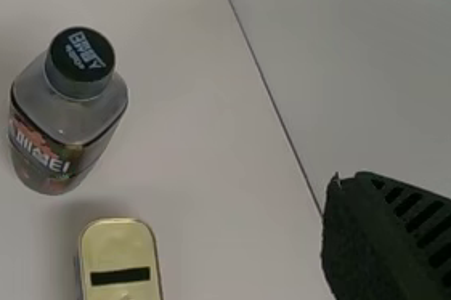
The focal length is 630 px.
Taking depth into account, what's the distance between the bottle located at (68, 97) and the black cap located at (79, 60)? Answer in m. It's about 0.023 m.
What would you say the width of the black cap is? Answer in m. It's about 0.038 m across.
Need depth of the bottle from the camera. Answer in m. Somewhere near 0.372 m.
